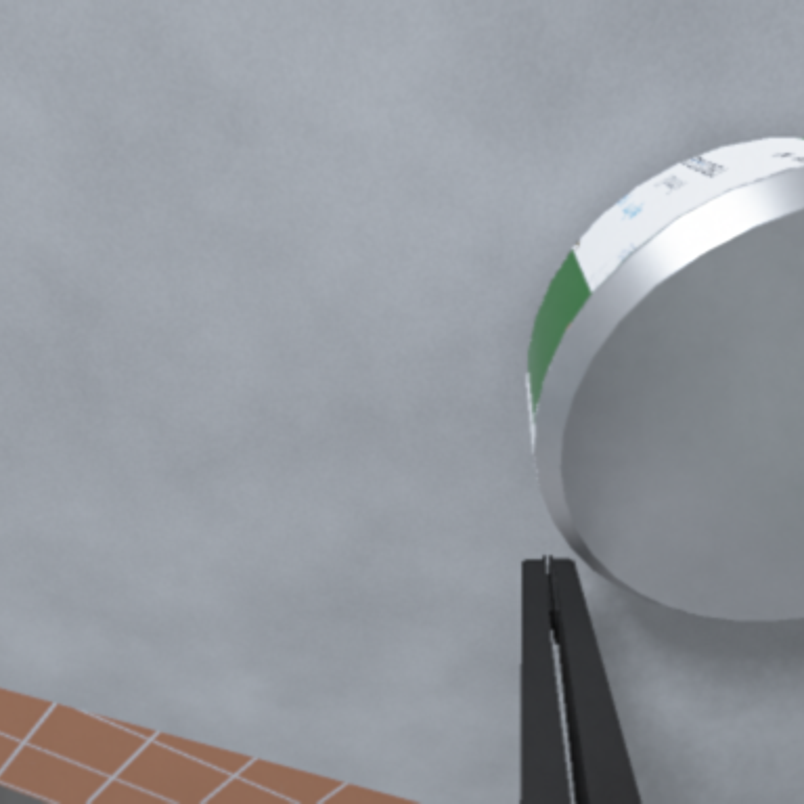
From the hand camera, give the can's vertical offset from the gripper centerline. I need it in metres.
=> Up 0.058 m
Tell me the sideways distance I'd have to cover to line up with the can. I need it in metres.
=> Right 0.029 m
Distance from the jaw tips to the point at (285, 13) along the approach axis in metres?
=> About 0.021 m
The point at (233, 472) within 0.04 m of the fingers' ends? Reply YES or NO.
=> NO
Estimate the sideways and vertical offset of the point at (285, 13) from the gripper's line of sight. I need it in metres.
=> Left 0.047 m and up 0.104 m
